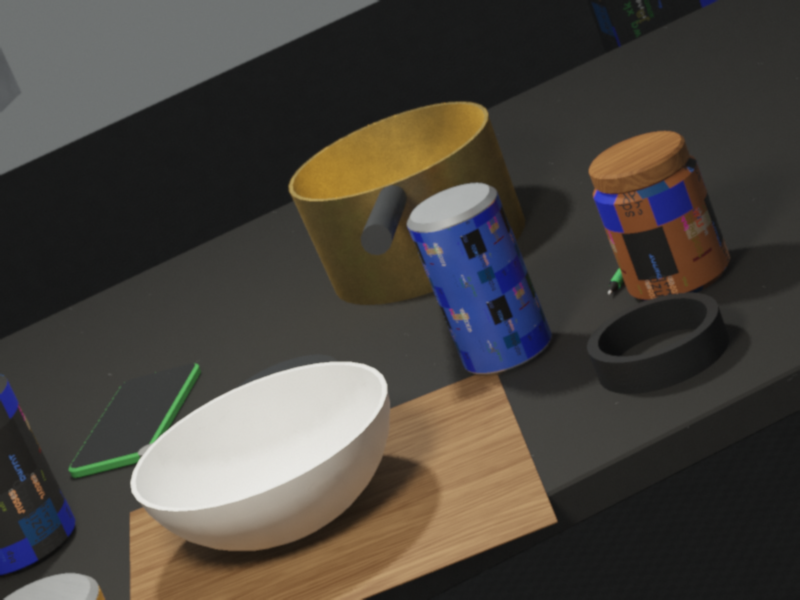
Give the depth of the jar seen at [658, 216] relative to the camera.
Its depth is about 1.57 m.
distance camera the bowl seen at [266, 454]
Maybe 1.58 m.
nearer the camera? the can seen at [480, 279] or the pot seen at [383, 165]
Should be the can.
